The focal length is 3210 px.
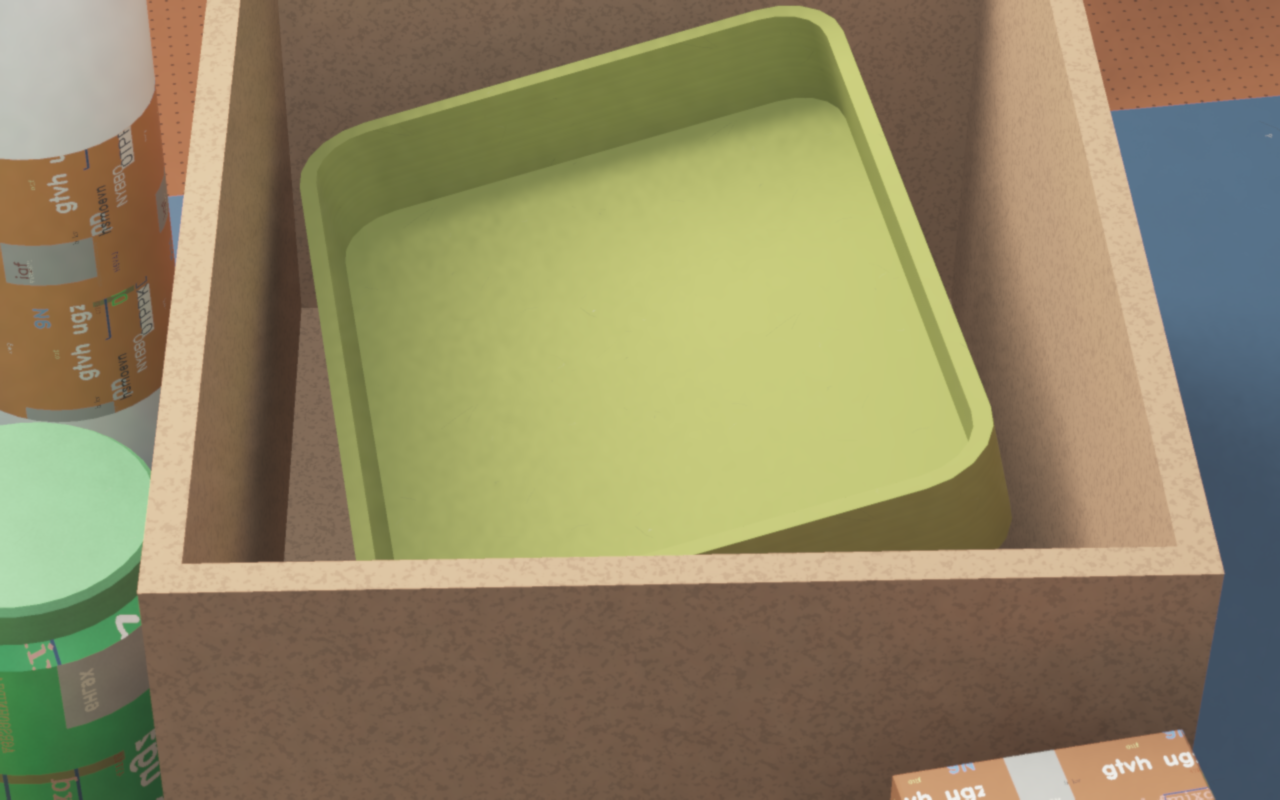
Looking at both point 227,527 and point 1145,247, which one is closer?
point 227,527

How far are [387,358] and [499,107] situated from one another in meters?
0.098

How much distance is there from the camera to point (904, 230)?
0.971 metres

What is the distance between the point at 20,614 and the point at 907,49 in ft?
1.279

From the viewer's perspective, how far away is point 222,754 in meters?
0.800

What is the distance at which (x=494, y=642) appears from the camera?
778 millimetres

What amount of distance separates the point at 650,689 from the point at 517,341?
25.7 centimetres

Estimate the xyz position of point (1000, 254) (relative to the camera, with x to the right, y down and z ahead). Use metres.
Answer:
(0.120, -0.048, 1.064)

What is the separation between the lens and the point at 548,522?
962mm

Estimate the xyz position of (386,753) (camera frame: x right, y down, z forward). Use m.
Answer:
(-0.063, 0.088, 0.802)

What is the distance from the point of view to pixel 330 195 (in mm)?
1069

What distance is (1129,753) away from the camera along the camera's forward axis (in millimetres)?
764

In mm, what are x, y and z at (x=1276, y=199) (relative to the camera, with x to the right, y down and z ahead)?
(247, -78, 1245)

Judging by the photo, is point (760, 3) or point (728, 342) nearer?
point (728, 342)

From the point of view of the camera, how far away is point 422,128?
3.516 ft

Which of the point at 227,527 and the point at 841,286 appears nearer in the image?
the point at 227,527

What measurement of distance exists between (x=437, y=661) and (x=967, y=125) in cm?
42.6

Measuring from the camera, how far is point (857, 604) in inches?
30.45

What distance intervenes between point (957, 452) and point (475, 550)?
14.7cm

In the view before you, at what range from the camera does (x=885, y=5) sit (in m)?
1.105

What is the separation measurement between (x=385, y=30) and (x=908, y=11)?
0.180m

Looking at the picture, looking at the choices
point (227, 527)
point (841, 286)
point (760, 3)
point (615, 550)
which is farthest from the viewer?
point (760, 3)

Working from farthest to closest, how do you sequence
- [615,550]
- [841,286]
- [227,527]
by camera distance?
[841,286] > [615,550] > [227,527]
